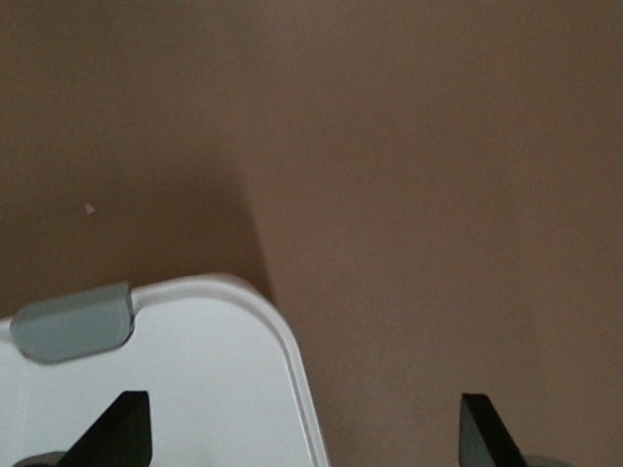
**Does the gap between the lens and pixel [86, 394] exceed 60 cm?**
no

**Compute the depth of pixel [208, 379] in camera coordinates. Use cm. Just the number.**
31.1

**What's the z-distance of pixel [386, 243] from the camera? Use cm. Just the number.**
46.0

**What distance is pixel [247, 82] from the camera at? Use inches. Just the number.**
17.1

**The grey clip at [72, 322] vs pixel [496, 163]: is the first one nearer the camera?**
yes

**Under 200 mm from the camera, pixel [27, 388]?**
no

